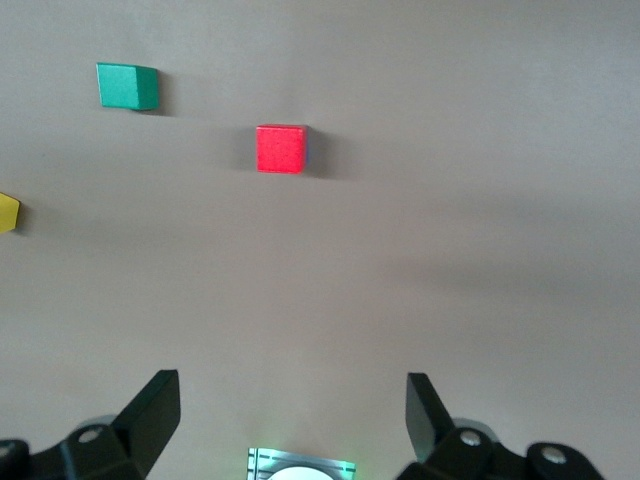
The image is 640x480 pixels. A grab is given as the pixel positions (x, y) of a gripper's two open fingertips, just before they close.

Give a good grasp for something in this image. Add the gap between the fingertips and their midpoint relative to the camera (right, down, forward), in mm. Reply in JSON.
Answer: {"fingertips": [[254, 147], [315, 148]], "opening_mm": 75, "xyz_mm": [-46, -113, 469]}

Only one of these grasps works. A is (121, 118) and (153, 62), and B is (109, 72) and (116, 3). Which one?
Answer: A

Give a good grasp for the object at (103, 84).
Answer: [[118, 113], [142, 57]]

